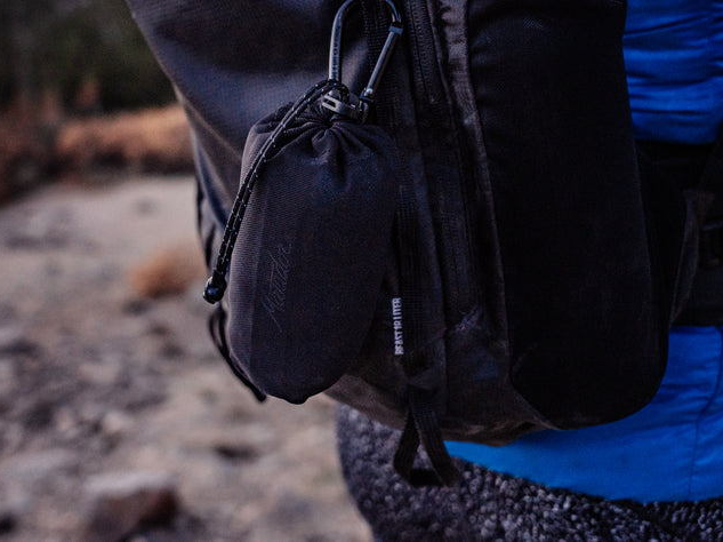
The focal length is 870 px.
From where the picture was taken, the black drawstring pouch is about 18.3 inches away.
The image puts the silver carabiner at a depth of 19.1 inches.
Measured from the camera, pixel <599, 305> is 19.8 inches away.
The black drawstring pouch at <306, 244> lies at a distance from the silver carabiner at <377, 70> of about 4.2 inches.
